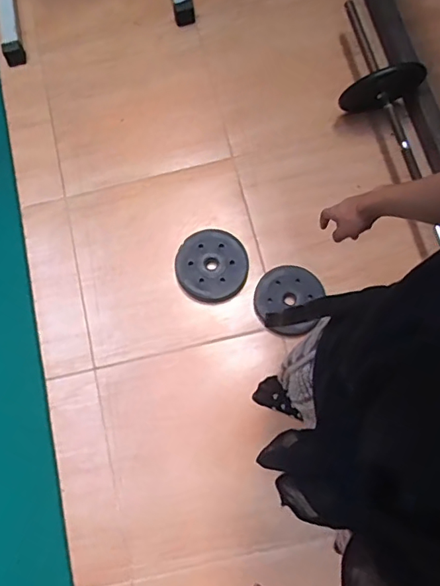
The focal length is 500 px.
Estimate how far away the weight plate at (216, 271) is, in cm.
130.5
